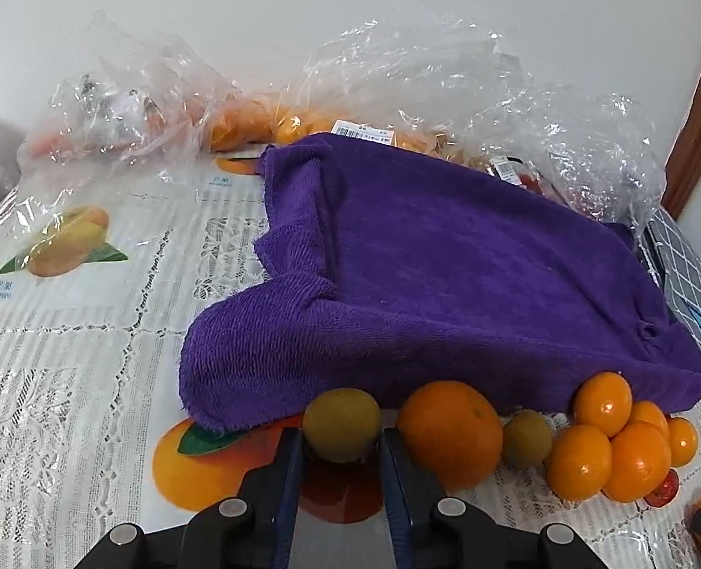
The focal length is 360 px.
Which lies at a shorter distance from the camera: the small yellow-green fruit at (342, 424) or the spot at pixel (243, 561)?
The spot at pixel (243, 561).
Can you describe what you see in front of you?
A purple towel lies across a surface covered with a pale, lace-like cloth printed with fruit. Several orange and greenish-brown round fruits sit along its near edge, close to my gripper's dark fingers. Behind the towel are clear plastic bags with orange items inside.
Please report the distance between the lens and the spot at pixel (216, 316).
0.122 metres.
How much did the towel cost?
I can't tell from the photo.
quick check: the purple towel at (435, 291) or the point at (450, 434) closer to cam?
The point at (450, 434).
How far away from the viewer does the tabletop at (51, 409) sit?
0.102 metres.
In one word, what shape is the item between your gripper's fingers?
Round
